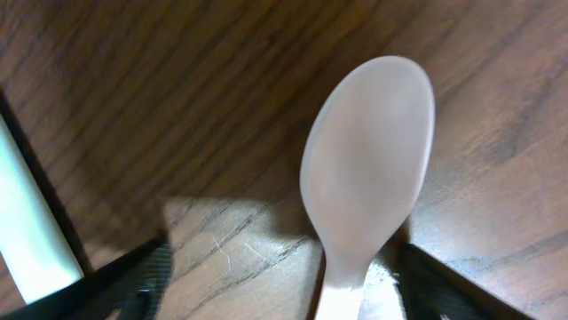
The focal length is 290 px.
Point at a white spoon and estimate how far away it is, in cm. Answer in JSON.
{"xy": [368, 169], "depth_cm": 7.8}
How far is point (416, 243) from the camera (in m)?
0.092
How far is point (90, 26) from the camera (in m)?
0.072
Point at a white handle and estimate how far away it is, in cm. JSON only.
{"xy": [32, 221], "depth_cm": 8.8}
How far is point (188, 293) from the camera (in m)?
0.102
